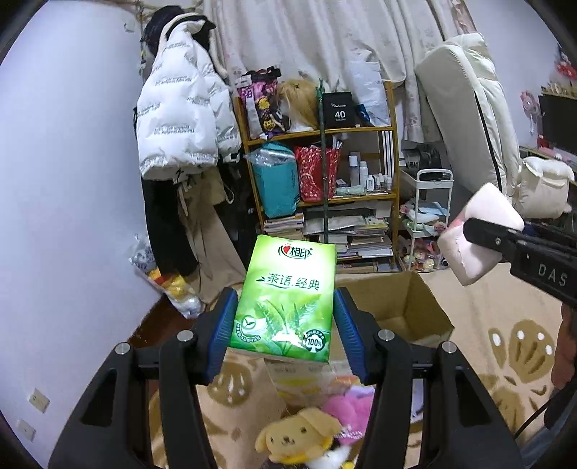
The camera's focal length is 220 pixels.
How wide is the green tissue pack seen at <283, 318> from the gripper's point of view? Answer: 4.7cm
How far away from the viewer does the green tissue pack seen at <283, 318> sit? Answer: 10.3cm
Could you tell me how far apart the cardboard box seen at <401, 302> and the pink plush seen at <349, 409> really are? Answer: 22.6cm
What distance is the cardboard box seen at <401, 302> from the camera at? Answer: 36.1cm
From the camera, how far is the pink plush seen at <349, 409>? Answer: 20.6cm
